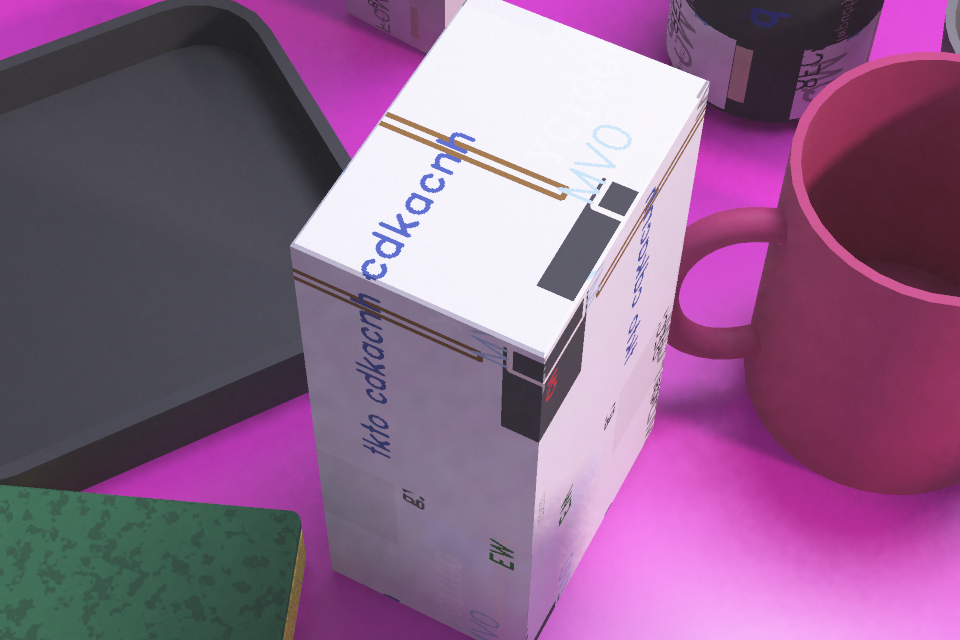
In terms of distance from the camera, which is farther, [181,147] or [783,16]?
[181,147]

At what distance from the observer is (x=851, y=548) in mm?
574

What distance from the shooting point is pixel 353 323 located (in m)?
0.444

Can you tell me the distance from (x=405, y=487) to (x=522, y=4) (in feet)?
0.840

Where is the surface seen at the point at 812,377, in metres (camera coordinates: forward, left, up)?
(0.554, -0.097, -0.017)

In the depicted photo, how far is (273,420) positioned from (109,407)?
0.052 m

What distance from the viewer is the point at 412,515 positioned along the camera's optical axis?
1.675ft

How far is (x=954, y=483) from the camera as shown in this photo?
0.585m

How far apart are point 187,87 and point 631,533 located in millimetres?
229

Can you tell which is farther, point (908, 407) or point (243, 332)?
point (243, 332)

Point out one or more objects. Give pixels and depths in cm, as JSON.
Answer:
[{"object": "box", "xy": [495, 313], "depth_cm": 41.9}]

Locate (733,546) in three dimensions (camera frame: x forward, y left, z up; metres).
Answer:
(0.574, -0.077, -0.069)

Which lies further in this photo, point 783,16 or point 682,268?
point 783,16

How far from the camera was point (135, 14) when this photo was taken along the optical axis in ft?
2.165

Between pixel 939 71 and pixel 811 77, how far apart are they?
9.4 cm

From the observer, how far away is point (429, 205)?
1.429 feet

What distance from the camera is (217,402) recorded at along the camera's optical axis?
582 mm

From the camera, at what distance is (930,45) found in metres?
0.686
